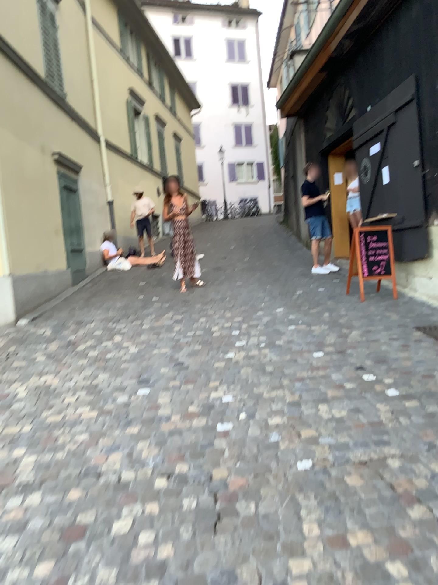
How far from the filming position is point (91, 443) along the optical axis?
9.72 ft

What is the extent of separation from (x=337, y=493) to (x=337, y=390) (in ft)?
4.13

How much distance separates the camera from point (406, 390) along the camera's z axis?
341cm

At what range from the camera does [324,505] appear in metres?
2.22

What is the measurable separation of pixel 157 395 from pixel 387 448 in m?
1.69

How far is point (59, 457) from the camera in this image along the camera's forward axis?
111 inches

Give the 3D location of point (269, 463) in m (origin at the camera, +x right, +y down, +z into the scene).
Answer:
(0.27, 0.95, 2.60)

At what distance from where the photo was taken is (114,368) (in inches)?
169

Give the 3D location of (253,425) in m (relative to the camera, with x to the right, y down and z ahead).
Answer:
(0.22, 0.88, 3.06)

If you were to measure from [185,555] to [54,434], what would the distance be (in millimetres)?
1484

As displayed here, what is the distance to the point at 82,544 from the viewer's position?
2.07 metres

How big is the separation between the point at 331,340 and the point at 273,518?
2.70m

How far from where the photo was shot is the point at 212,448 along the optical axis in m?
2.81

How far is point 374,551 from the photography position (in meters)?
1.91

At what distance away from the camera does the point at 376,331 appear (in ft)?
15.9

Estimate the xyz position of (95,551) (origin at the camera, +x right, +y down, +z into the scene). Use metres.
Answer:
(-0.51, 1.10, 2.03)

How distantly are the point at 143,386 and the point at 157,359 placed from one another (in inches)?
26.0
